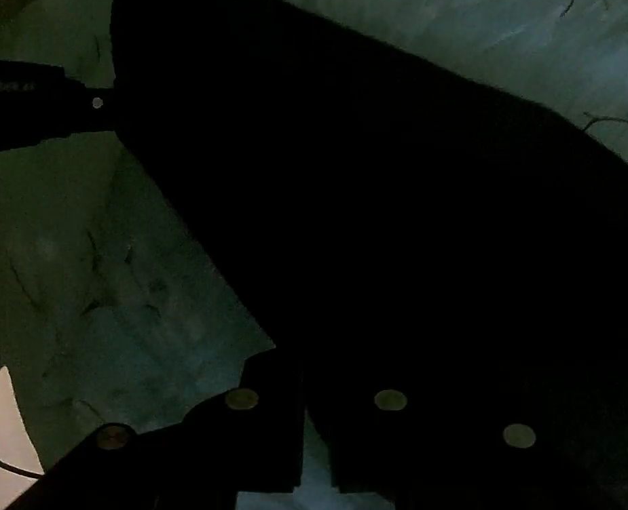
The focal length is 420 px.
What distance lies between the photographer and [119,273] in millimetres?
223

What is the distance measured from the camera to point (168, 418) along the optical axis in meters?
0.188

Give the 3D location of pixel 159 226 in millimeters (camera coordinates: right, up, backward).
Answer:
(-87, 15, -224)

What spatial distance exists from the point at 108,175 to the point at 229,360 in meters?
0.153

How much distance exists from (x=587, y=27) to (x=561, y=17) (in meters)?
0.017

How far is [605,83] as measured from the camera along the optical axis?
6.44 inches

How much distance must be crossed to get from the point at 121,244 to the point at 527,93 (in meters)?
0.239

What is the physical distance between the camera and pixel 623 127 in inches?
6.12

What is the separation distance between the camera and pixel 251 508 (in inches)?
6.27

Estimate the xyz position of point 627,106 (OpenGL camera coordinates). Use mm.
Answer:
(159, 69, -157)

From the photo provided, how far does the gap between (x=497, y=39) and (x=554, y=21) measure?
4.0 centimetres

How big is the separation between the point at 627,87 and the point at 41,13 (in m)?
0.477

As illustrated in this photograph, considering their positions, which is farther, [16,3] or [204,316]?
[16,3]

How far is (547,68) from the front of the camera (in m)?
0.178

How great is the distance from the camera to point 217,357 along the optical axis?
0.189m

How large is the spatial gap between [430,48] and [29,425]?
0.333m

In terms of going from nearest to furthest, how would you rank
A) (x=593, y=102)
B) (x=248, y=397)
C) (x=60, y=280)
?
(x=248, y=397)
(x=593, y=102)
(x=60, y=280)

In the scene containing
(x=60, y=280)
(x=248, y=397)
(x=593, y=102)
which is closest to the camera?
(x=248, y=397)

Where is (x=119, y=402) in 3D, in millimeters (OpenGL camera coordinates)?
(-103, -81, -197)

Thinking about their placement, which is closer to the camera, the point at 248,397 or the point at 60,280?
the point at 248,397

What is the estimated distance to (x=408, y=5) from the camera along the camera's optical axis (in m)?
0.219

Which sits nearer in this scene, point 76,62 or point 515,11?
point 515,11

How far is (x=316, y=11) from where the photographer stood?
0.796 feet
